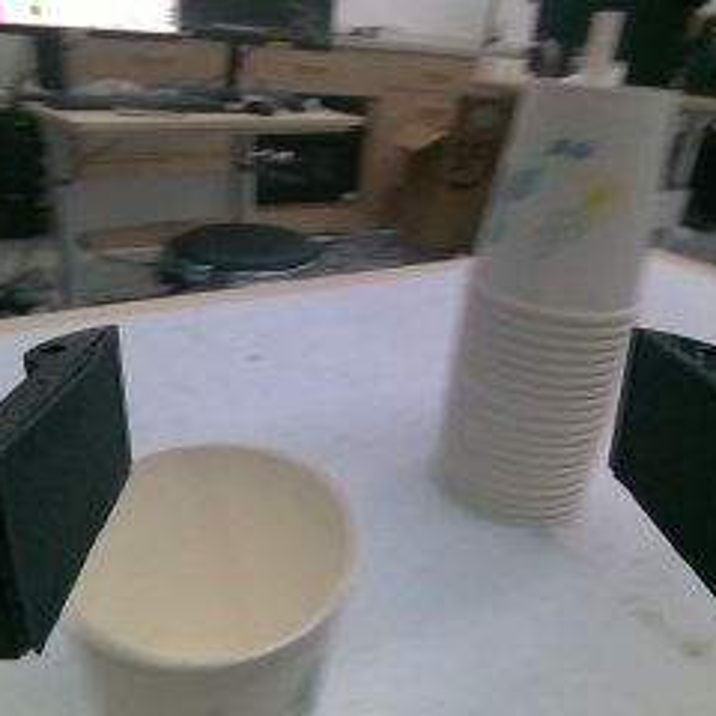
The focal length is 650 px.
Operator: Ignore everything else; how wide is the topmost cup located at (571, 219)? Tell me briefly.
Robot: My estimate is 5.8 centimetres.
